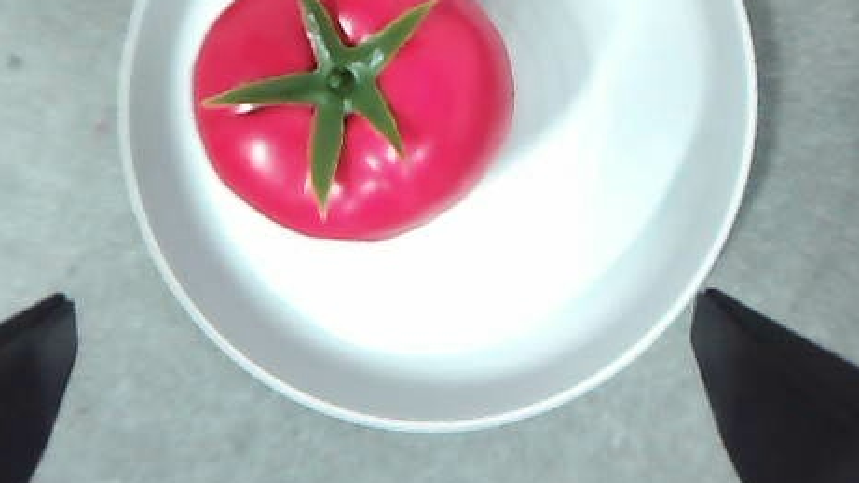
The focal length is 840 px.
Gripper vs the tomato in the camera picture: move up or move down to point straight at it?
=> Up
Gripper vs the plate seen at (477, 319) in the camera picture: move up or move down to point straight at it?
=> Down
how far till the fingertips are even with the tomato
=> 77 millimeters
